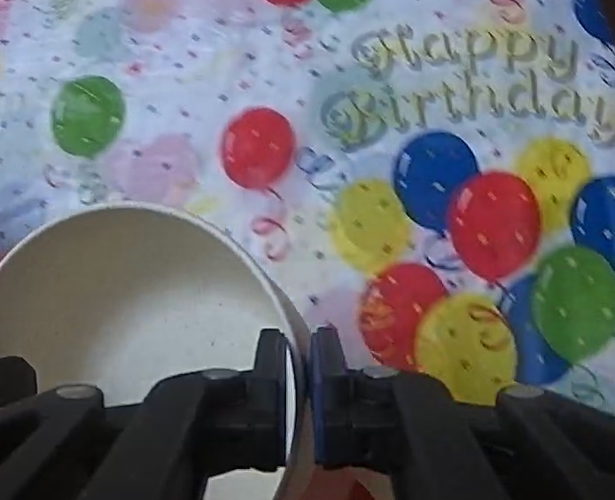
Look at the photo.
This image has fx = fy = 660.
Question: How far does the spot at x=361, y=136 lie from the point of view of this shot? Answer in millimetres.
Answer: 327 mm

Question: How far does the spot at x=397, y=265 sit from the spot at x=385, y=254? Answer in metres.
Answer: 0.008 m

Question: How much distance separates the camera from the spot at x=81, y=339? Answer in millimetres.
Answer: 192 mm

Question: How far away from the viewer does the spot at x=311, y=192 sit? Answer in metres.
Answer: 0.320 m

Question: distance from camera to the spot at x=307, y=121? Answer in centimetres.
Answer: 33.2 cm

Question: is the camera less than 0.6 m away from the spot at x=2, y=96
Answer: yes

